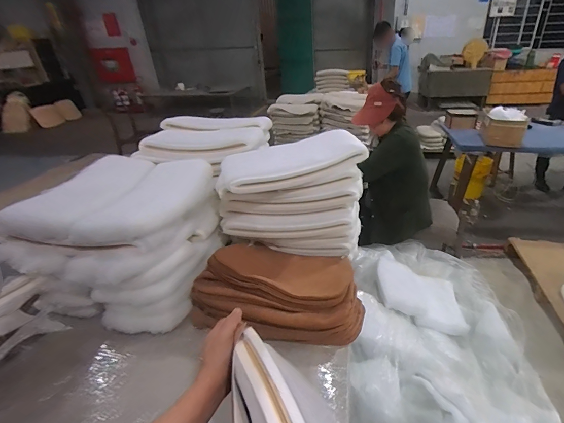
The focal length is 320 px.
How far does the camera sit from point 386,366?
1.092m

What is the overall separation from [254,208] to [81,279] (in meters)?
0.506

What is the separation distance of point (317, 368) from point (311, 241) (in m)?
0.432

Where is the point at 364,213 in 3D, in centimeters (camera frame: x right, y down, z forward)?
(50.8, 1.3, 186.5)

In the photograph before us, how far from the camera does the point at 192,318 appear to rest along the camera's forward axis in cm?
98.0

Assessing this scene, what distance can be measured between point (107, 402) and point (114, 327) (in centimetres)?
20.5

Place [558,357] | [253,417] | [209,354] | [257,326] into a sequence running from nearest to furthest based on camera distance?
[253,417] → [209,354] → [257,326] → [558,357]

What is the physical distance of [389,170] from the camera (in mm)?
1696

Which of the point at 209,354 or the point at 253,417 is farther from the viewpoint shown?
the point at 209,354

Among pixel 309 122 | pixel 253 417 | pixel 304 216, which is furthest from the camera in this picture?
pixel 309 122

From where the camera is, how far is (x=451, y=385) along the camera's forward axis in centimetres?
103.7

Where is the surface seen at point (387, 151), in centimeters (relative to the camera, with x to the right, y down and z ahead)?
(58.3, -32.9, 167.1)

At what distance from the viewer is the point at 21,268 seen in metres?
0.913

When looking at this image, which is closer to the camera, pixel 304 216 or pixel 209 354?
pixel 209 354

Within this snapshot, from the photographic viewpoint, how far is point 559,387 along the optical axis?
1303 mm

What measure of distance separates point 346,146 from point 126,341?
87.9 centimetres

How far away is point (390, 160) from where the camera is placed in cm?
167.6

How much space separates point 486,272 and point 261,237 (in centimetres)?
173.2

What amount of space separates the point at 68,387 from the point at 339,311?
70.1cm

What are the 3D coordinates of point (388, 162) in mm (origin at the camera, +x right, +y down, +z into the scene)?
(591, -274, 1687)

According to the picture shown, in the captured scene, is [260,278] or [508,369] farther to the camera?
[508,369]

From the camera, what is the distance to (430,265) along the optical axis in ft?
5.381

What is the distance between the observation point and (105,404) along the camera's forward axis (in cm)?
81.4
